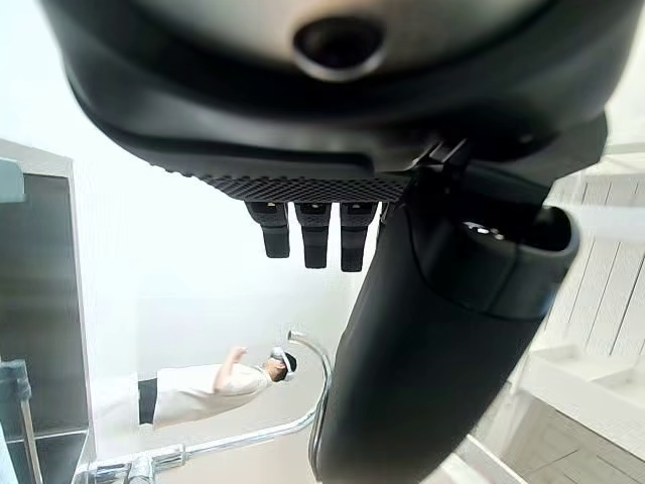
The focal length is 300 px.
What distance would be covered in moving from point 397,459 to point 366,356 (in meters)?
0.038

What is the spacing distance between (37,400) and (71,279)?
164mm

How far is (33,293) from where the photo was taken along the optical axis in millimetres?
374

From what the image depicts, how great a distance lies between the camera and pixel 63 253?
1.266 feet

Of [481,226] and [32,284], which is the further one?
[32,284]

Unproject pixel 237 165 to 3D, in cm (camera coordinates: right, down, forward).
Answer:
(-2.3, -2.0, 7.0)

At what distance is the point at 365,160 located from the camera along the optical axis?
0.064 metres

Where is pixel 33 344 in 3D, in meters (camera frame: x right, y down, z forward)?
(-0.383, 0.114, 0.381)

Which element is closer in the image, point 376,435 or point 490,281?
point 490,281

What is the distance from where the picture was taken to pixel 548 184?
0.063 metres

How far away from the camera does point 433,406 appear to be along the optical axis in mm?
77

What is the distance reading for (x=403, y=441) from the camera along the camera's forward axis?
8.6 centimetres

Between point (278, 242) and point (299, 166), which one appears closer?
point (299, 166)

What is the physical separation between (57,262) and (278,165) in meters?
0.464

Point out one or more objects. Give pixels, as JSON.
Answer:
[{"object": "person", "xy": [207, 387]}]

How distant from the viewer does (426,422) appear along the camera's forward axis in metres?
0.080

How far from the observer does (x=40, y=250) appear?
0.371 meters

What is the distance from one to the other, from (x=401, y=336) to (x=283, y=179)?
0.158 feet
